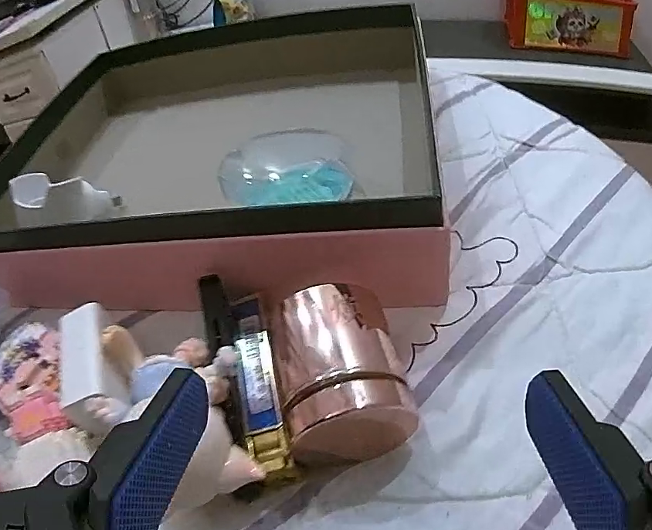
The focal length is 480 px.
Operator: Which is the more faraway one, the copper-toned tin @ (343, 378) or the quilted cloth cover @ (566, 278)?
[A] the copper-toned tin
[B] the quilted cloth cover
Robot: B
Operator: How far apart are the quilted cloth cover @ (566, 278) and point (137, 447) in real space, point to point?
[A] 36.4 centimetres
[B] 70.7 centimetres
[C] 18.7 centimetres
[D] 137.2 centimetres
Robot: C
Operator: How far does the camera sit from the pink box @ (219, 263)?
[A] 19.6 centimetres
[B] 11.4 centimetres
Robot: A
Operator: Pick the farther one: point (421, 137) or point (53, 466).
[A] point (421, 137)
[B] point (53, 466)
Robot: A
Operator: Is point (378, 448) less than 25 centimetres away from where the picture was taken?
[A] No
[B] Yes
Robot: B
